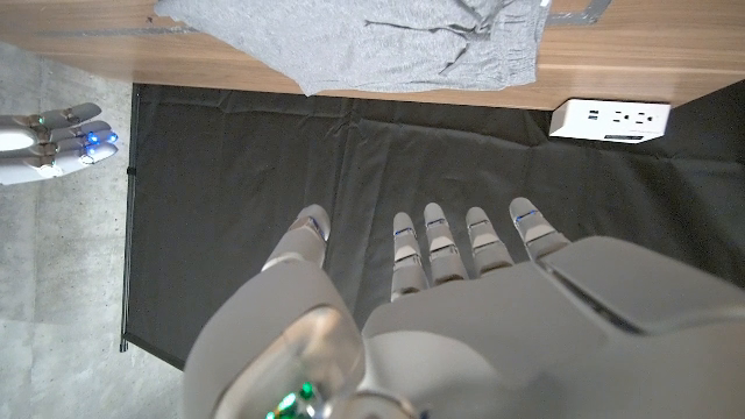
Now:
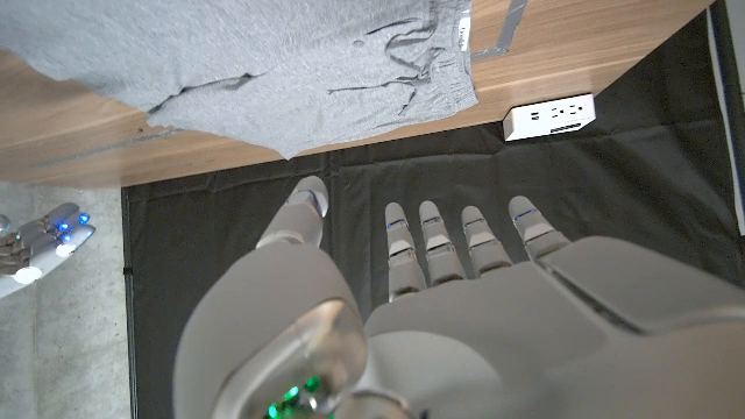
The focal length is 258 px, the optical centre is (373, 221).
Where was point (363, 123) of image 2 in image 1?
[397, 74]
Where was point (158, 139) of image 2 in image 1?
[170, 35]
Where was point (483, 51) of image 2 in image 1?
[565, 15]
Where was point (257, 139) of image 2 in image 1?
[278, 63]
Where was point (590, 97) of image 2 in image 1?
[667, 108]
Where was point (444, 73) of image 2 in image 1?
[507, 33]
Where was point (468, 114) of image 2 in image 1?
[518, 93]
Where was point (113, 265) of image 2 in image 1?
[118, 162]
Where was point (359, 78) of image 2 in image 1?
[404, 13]
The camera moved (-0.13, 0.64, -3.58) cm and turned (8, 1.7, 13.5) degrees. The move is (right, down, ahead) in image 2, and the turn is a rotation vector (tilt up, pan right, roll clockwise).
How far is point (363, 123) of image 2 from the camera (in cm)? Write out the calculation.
In image 1: (397, 74)
Lens distortion: small, but non-square pixels can throw off triangulation
Depth by eye ~ 50.8 cm
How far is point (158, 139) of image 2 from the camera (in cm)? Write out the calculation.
In image 1: (170, 35)
Lens distortion: small, but non-square pixels can throw off triangulation
Depth by eye ~ 52.4 cm
